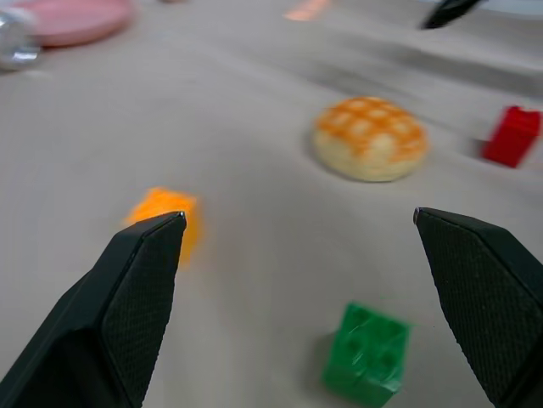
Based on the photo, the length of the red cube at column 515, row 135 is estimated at 0.048 m.
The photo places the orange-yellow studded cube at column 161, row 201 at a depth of 0.202 m.
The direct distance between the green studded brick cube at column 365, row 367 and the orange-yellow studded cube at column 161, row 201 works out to 0.142 m.
